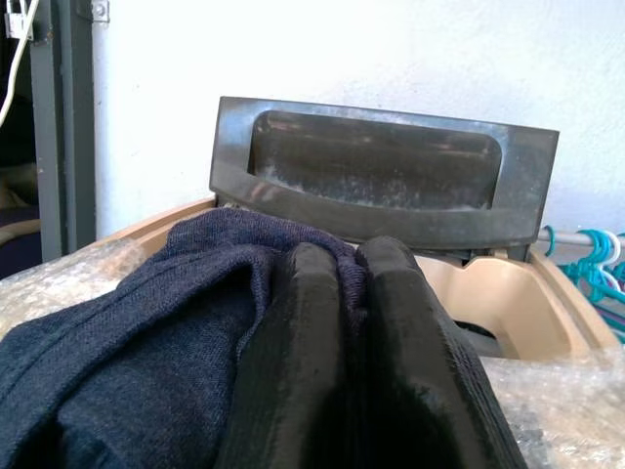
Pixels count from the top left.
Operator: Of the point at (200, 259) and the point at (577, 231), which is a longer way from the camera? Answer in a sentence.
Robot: The point at (577, 231) is more distant.
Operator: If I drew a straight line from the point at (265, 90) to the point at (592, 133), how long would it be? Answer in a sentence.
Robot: I get 503 mm.
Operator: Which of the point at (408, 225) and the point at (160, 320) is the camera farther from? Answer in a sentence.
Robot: My answer is the point at (408, 225).
